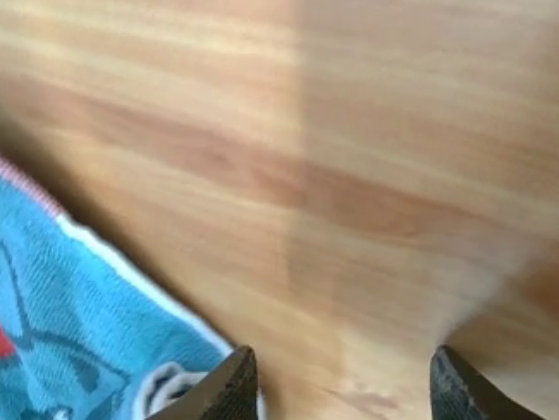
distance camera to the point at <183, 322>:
0.201 m
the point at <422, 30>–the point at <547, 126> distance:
0.025 m
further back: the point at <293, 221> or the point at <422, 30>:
the point at <293, 221>
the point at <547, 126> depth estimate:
0.100 m
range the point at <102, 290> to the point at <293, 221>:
0.087 m
